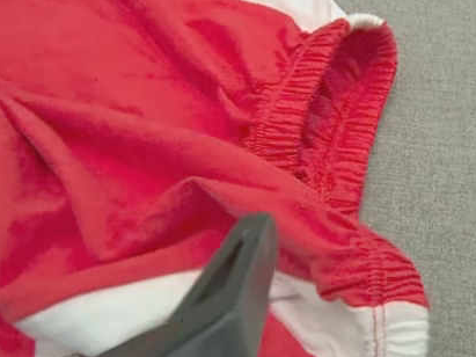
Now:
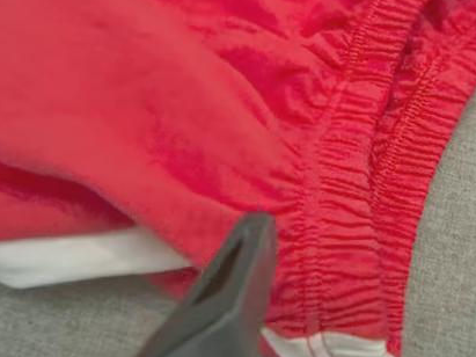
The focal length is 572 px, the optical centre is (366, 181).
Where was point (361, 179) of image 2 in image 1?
moved
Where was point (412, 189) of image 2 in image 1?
hidden
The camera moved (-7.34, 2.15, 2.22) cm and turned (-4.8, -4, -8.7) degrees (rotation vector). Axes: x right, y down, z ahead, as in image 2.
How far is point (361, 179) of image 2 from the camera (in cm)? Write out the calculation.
Same point in image 1: it moved, so can't triangulate
Estimated depth ≈ 14.5 cm
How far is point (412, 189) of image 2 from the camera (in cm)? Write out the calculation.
Same point in image 1: hidden, so can't triangulate
Estimated depth ≈ 17.2 cm
